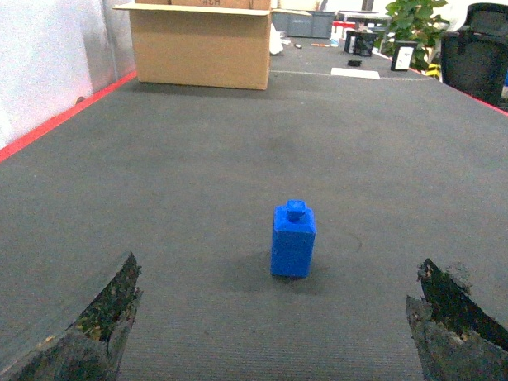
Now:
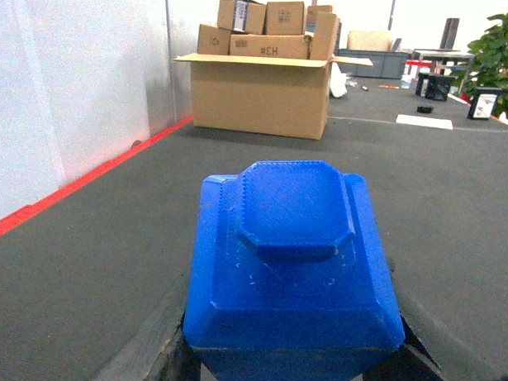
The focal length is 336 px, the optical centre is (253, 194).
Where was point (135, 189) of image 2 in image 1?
[95, 139]
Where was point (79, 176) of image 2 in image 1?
[27, 131]
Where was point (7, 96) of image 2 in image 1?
out of view
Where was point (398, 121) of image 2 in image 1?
[332, 73]
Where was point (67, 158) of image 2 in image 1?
[12, 111]
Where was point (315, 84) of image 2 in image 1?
[260, 35]
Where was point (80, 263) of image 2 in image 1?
[60, 202]
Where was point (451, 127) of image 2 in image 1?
[378, 77]
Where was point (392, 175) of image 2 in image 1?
[335, 116]
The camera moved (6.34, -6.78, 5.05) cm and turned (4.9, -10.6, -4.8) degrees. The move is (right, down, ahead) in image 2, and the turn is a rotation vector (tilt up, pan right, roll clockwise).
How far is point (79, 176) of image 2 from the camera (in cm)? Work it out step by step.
Match in image 1: (27, 131)
Lens distortion: small
Without the rotation = (27, 131) rotated by (-4.9, 10.6, 4.8) degrees = (114, 151)
Disparity in x = 114 - 79 = 35 px
Pixels from centre = 114 - 253 = -139 px
Depth = (focal length × move right - pixels from centre × move ahead) / disparity = (336 × 6.34 - (-139) × 5.05) / 35 = (2130.24 - (-701.95)) / 35 = 2832.19 / 35 = 80.9 cm
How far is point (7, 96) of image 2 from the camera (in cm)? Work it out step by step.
Match in image 1: out of view, so can't triangulate
Estimated depth ≈ 61.0 cm
